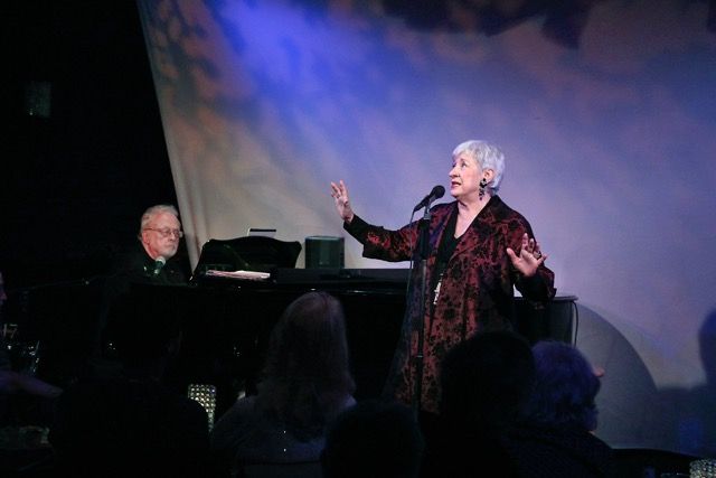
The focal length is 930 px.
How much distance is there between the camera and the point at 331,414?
2783 mm

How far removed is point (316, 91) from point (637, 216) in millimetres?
2293

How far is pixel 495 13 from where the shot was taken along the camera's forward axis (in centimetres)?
567

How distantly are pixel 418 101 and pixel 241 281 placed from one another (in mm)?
1817

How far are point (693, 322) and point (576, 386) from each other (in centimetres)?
320

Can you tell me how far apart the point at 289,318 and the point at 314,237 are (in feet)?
10.1

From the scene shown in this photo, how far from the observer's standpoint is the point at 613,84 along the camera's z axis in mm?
5434

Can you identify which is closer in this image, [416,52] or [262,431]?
[262,431]

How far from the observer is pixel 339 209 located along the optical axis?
4641mm

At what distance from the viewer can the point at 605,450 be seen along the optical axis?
7.81 ft

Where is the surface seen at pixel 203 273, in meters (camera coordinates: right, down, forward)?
(-0.86, 0.19, 5.15)

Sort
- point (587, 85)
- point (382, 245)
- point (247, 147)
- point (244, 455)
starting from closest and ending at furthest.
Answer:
point (244, 455) → point (382, 245) → point (587, 85) → point (247, 147)

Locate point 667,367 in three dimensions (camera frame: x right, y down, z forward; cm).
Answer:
(183, 76, 552)

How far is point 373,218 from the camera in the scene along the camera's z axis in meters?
6.32

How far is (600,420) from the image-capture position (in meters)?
5.78

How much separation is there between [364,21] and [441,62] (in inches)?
23.8

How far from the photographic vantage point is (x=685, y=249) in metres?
5.37

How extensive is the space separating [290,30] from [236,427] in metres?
4.07

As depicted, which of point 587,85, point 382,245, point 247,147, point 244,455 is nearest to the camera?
point 244,455

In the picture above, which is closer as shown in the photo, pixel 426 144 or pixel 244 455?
pixel 244 455

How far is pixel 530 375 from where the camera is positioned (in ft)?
7.64

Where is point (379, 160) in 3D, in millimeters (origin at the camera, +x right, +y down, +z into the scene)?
(146, -525, 6238)
